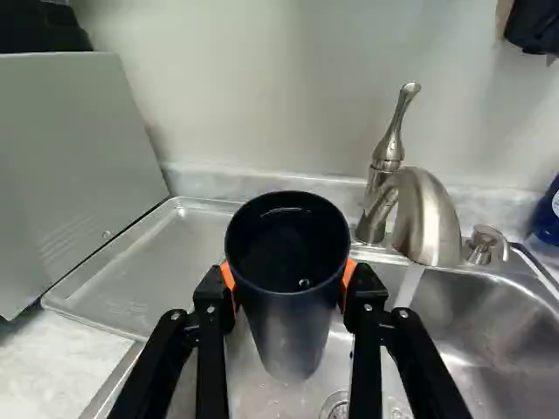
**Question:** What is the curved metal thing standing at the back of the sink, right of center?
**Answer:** A brushed-metal faucet

**Question:** What distance separates the tray at pixel [167, 253] from the camera?
**Answer:** 0.406 m

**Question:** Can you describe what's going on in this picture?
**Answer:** A black gripper with orange pads is holding a dark, tapered cup over a stainless steel sink. A shiny faucet stands behind it against a pale wall, and a shallow metal tray sits to the left next to a large gray panel. The edge of something dark blue peeks in at the far right.

**Question:** Which one is deeper in the image, point [370, 217] or point [238, 119]?
**Answer:** Point [238, 119]

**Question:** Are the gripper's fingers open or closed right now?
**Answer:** The gripper is closed around a dark cup, with a finger on each side of it.

